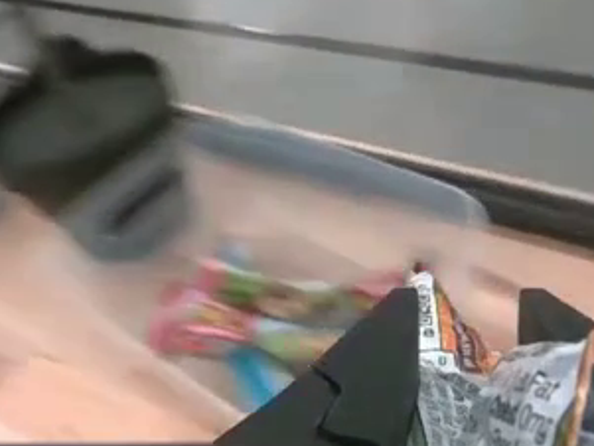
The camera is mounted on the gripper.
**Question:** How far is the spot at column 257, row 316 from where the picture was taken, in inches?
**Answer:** 13.4 inches.

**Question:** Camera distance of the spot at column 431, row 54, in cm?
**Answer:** 226.2 centimeters.

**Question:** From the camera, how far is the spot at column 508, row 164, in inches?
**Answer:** 68.8 inches.

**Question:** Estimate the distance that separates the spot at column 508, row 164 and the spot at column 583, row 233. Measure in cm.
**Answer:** 145.7 centimeters.

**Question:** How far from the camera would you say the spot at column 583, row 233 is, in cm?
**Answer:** 36.4 centimeters.

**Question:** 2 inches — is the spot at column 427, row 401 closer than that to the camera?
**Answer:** No.

